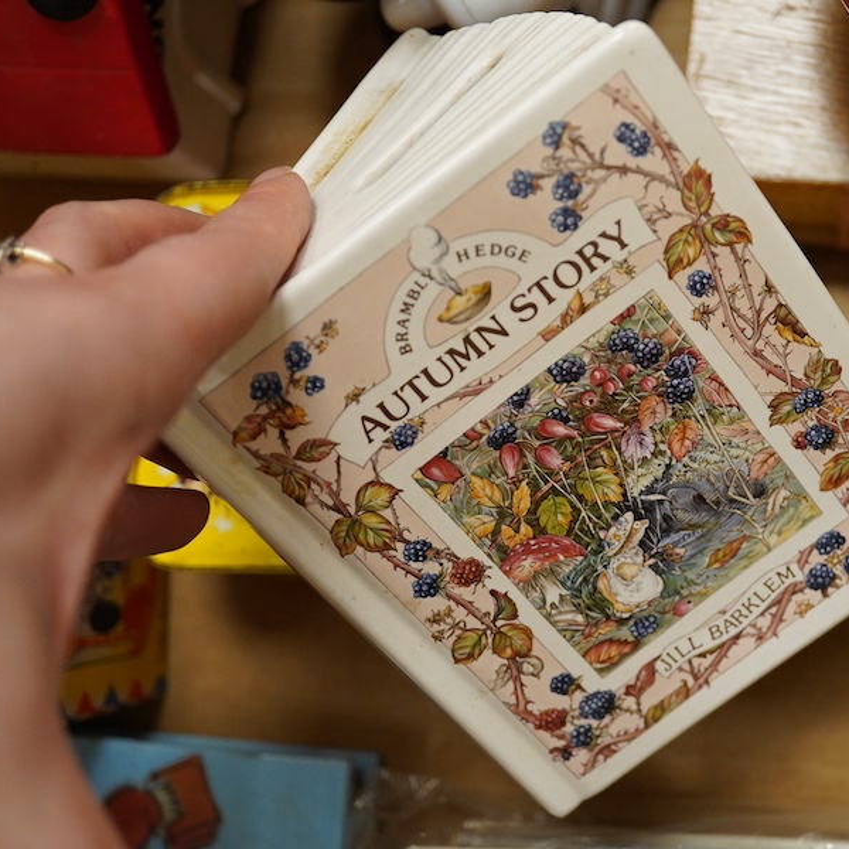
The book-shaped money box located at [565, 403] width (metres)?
0.134 metres
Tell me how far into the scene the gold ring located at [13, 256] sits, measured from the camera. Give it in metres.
0.321 metres
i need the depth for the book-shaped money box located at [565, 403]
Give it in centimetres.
38.5 centimetres
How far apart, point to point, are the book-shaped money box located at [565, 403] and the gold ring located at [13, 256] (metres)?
0.123 metres
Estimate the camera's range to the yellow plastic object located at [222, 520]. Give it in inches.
18.3 inches
